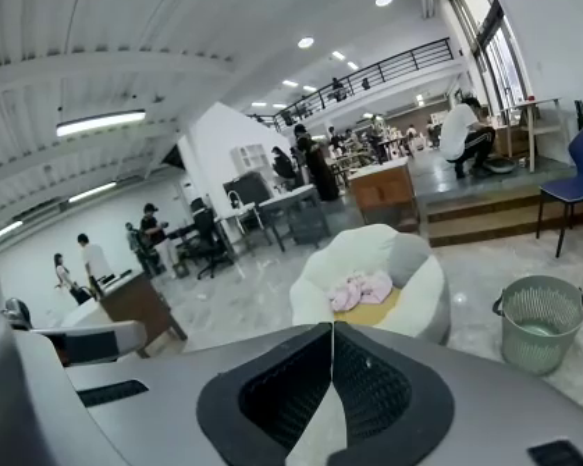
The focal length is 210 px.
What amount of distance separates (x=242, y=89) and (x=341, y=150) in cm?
384.4

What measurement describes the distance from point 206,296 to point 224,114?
450.3 centimetres

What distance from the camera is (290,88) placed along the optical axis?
6269 mm

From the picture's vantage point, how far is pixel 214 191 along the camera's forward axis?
4073 millimetres

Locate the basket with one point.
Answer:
(543,319)

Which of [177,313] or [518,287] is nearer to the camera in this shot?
[518,287]

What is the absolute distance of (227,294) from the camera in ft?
8.157

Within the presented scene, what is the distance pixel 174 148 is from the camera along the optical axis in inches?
189.07

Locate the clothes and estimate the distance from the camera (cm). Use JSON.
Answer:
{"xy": [361, 290], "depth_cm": 106.0}

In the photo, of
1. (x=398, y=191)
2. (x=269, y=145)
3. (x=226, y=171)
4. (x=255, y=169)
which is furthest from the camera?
(x=269, y=145)

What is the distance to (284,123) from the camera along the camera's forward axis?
6.838 meters

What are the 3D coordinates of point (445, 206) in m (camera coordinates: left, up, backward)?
(-1.519, 0.257, -1.727)

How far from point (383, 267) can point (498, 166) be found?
202.3cm

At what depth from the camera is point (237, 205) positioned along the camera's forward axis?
12.369ft

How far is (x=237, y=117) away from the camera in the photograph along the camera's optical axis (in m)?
5.283

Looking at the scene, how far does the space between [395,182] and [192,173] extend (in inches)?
156.10

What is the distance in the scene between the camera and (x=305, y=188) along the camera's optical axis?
8.742 ft

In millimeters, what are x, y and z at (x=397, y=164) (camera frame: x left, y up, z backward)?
(-970, 641, -1736)

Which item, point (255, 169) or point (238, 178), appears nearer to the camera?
point (238, 178)
